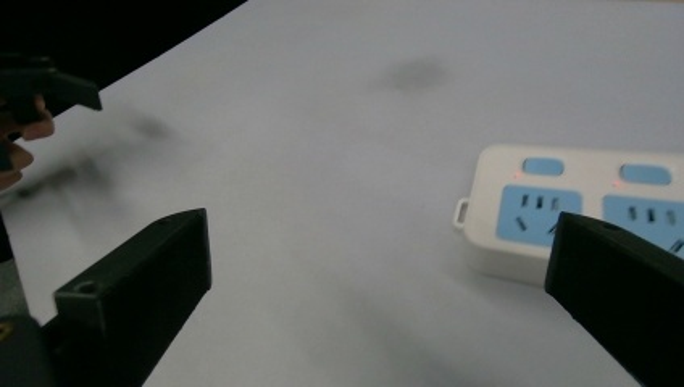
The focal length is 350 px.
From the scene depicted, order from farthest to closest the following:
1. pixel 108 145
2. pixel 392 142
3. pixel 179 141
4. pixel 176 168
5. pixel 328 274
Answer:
1. pixel 108 145
2. pixel 179 141
3. pixel 176 168
4. pixel 392 142
5. pixel 328 274

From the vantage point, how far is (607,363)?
14.3cm

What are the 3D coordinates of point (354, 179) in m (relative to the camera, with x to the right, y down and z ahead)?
(0.009, -0.009, 0.250)

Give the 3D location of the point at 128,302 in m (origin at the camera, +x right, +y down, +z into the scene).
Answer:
(-0.038, 0.020, 0.063)

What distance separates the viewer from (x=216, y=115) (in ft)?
1.194

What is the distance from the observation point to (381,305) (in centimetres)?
18.6

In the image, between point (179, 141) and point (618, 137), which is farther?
point (179, 141)

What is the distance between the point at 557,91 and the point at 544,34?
80mm

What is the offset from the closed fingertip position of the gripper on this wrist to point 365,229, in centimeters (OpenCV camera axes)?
(0.6, 1.6, 10.7)

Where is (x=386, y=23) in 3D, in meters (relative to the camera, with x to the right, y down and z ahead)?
(0.050, -0.190, 0.390)

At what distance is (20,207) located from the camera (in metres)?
0.356

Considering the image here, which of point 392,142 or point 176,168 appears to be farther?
point 176,168

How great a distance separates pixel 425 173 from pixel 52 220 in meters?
0.340

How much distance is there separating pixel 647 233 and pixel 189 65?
0.505m

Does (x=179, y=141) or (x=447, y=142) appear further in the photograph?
(x=179, y=141)

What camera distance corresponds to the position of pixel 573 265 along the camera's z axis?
8.3 centimetres

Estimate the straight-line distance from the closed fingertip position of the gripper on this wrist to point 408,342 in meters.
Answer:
0.091

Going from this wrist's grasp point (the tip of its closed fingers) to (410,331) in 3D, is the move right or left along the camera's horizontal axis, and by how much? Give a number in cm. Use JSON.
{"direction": "right", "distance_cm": 2.5}

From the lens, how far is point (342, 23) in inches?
16.60

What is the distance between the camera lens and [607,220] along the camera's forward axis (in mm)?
150

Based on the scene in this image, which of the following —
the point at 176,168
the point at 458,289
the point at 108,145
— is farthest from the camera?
the point at 108,145

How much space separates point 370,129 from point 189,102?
0.238 meters

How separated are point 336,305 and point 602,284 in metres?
0.138

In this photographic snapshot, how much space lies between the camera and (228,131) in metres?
0.338

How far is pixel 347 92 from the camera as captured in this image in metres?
0.323

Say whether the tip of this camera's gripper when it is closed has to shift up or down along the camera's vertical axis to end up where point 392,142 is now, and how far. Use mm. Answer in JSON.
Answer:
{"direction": "up", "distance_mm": 44}

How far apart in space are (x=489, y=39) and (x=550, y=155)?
0.180 m
